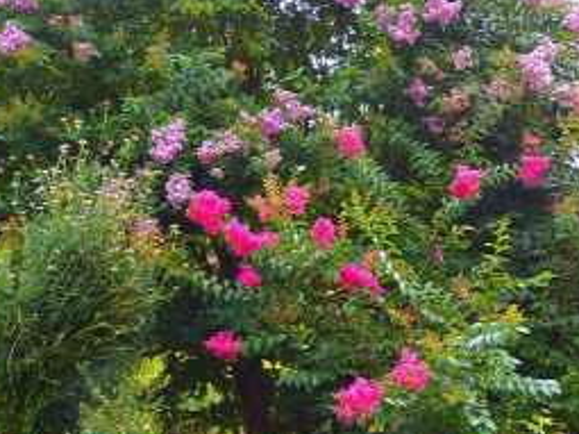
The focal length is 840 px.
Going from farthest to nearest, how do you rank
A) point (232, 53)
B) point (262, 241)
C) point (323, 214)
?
point (232, 53) > point (323, 214) > point (262, 241)

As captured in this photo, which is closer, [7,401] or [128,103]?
[7,401]

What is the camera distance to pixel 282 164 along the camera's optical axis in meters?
5.44

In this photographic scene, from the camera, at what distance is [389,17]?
5513 mm

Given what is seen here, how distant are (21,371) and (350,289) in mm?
1805

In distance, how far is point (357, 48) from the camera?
19.4ft

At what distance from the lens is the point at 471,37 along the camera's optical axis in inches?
236

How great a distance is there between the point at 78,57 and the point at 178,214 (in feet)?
4.11

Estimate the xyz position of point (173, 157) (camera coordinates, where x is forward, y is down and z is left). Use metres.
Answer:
(5.41, -0.38, 0.72)

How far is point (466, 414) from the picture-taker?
13.0 feet

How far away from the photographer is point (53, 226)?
179 inches

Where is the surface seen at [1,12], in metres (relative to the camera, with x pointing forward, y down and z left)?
(6.19, -1.45, 2.03)

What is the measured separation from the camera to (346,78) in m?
5.63

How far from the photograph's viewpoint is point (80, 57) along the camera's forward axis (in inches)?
229

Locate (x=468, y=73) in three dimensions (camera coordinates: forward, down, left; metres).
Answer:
(5.81, -1.01, -1.27)

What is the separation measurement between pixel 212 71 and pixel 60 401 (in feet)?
7.52

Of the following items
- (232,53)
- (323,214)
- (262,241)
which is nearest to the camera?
(262,241)

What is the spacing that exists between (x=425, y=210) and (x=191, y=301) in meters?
1.78

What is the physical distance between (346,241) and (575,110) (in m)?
1.87

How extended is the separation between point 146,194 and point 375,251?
147 centimetres

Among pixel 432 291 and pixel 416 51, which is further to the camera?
pixel 416 51

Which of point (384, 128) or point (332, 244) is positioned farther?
point (384, 128)

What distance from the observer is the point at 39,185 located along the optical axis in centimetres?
525
